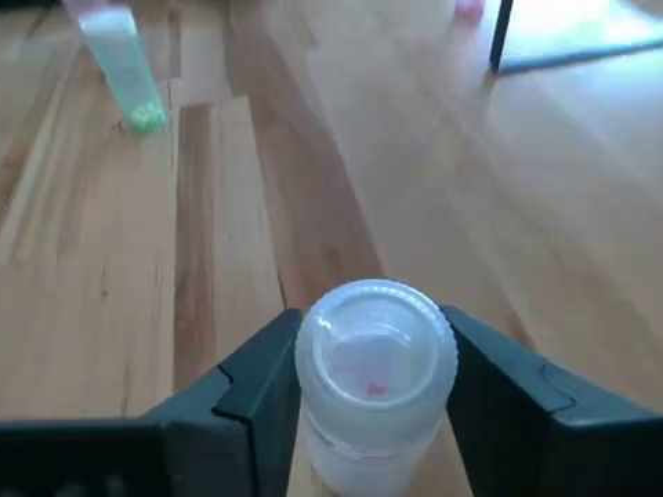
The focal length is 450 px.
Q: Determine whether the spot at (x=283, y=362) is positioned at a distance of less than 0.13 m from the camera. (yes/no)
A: yes
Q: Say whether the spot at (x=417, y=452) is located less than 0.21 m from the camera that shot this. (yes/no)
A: yes
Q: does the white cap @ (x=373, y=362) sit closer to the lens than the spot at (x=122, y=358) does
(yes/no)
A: yes
